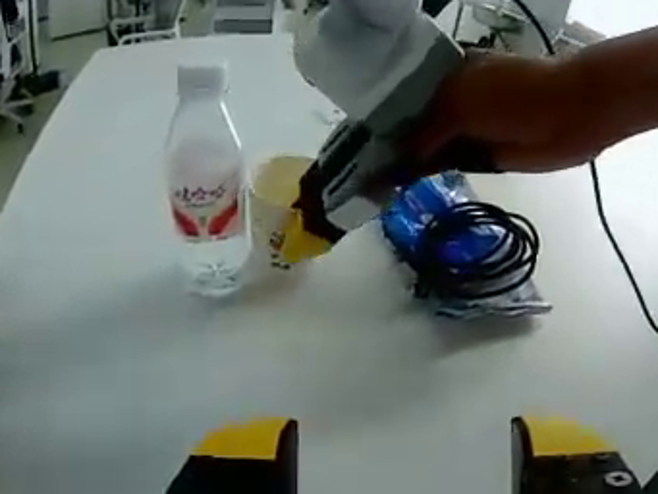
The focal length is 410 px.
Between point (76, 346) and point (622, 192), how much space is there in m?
0.750

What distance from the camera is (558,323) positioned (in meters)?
0.318

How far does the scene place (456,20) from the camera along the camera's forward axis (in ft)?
9.281

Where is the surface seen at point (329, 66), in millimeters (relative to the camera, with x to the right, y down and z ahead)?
(-3, -87, 185)

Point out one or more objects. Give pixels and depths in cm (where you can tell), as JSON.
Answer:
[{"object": "clear water bottle", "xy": [205, 197]}, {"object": "white round table", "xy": [356, 402], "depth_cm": 25.6}, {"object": "coiled black cable", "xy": [467, 247]}, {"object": "cream paper cup", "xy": [278, 197]}, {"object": "blue packet", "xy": [433, 224], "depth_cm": 36.5}, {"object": "black cord", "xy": [633, 280]}]

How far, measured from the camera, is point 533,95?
170 millimetres

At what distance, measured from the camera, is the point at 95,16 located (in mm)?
3944

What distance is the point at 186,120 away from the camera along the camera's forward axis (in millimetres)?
224

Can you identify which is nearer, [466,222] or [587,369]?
[587,369]

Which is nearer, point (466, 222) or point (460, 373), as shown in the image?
point (460, 373)

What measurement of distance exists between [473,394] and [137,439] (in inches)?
9.12

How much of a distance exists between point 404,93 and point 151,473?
0.258m

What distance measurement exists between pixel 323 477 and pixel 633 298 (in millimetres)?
370

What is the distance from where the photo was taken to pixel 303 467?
0.219 m

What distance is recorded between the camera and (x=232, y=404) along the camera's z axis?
24.7cm

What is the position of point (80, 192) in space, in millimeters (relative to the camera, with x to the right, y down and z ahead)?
(-291, -60, 402)

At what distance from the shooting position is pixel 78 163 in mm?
446

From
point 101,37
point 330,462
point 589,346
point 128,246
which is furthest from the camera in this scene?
point 101,37
